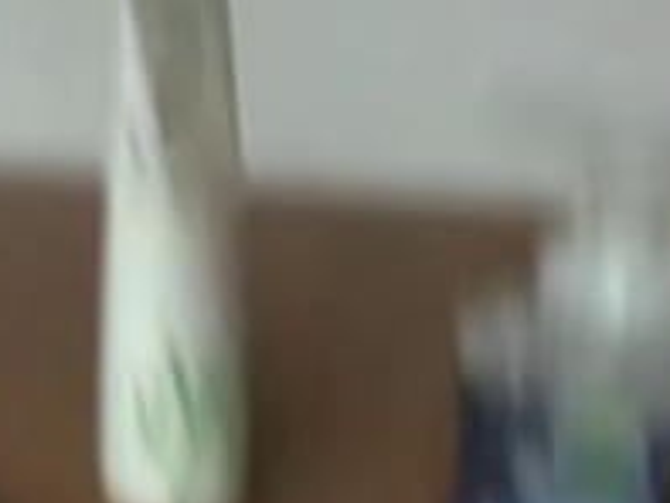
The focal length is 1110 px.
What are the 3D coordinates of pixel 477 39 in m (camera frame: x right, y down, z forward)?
(0.072, -0.111, 0.588)

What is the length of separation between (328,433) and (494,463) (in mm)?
119

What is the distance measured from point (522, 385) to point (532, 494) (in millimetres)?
34

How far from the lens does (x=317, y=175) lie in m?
0.631

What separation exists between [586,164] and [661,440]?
31.9 cm

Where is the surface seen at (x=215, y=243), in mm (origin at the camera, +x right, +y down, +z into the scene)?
(-35, -3, 327)

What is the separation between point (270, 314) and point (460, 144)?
162mm

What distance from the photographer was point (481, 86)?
601mm

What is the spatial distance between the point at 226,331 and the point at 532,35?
0.310m

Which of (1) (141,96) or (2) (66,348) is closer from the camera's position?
(1) (141,96)

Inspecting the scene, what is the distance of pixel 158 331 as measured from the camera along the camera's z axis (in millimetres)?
327

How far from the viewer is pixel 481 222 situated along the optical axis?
0.619 meters

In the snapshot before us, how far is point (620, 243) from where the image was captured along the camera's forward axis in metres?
0.307

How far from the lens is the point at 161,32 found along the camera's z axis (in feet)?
0.940

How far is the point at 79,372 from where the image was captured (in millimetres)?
467

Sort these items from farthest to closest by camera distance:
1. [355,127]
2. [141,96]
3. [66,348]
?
1. [355,127]
2. [66,348]
3. [141,96]

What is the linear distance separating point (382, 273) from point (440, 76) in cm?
11.4

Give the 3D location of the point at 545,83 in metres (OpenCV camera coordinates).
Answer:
(0.106, -0.089, 0.598)

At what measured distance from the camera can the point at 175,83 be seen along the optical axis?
0.294 metres

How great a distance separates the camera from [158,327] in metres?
0.327

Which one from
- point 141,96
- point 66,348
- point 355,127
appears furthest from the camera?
point 355,127
